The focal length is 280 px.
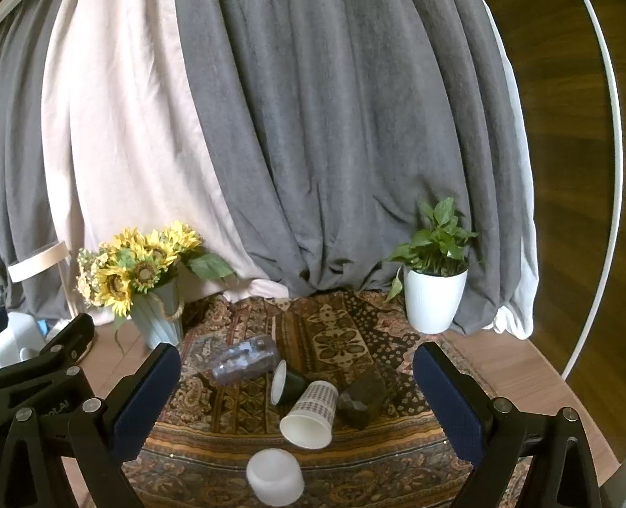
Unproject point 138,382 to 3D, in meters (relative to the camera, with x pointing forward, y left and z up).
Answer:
(0.074, 0.057, -0.042)

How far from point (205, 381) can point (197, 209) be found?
365 mm

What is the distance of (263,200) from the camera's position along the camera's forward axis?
0.57 metres

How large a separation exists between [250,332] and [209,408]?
23.4 cm

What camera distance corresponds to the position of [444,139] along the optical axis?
474 mm

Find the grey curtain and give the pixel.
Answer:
(338,132)

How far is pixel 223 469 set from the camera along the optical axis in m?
0.30

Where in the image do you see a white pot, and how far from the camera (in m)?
(435, 297), 0.517 m

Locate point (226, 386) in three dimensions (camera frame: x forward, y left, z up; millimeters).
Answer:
(462, 157, -243)

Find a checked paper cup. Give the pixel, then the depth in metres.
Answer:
(311, 414), 0.327 metres

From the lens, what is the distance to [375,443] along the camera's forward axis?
336mm

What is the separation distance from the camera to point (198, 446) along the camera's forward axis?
13.04 inches

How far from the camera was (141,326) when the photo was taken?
523 millimetres

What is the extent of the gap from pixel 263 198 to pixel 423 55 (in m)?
0.44

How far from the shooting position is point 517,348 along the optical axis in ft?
1.55

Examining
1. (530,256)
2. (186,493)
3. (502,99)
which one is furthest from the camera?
(530,256)

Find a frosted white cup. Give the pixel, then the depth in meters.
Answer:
(276, 476), 0.246 meters

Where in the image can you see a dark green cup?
(290,384)

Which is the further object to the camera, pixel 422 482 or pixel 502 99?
pixel 502 99

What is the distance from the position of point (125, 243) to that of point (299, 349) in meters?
0.42

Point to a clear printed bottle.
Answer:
(244, 361)

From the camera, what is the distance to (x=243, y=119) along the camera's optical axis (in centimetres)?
49.4
